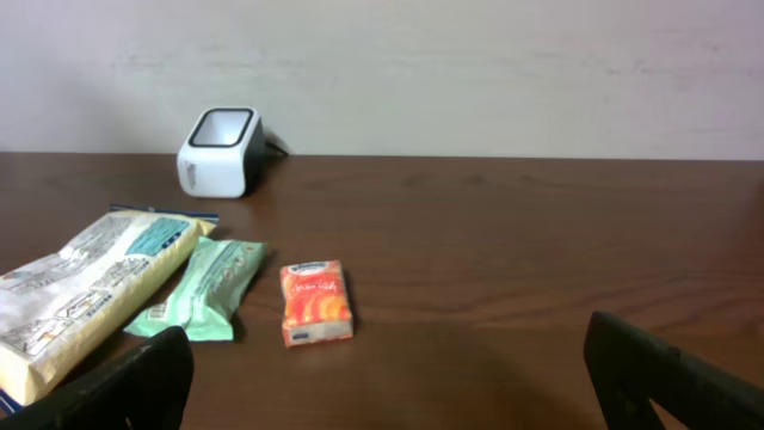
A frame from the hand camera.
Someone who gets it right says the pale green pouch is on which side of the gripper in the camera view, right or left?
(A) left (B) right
(A) left
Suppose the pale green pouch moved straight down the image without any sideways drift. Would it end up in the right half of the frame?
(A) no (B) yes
(A) no
